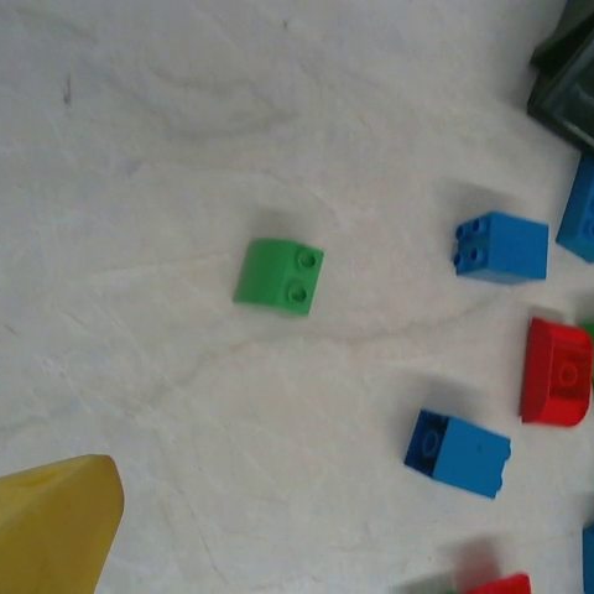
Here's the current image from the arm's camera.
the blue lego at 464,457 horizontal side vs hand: right
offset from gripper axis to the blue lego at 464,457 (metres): right 0.051 / down 0.103
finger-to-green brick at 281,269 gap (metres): 0.140
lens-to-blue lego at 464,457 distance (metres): 0.239
